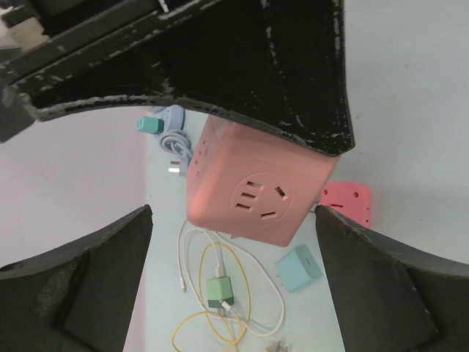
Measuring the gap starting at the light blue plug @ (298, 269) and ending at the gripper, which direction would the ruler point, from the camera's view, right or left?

Left.

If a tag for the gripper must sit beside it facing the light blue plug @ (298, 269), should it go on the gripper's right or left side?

Right.

